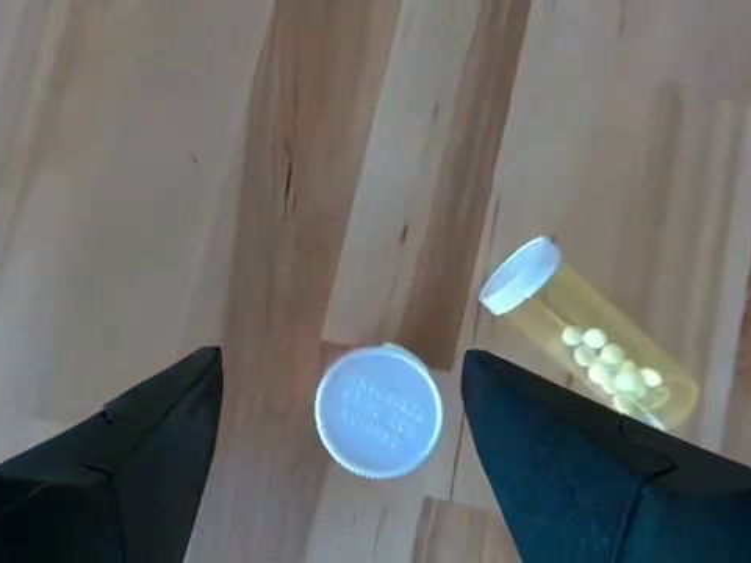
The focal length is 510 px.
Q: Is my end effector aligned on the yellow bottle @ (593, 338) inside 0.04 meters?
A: Nope
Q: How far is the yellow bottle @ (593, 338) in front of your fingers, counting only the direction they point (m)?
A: 0.061 meters
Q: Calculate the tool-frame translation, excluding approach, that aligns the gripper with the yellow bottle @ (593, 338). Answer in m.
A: 0.089 meters to the right and 0.021 meters down
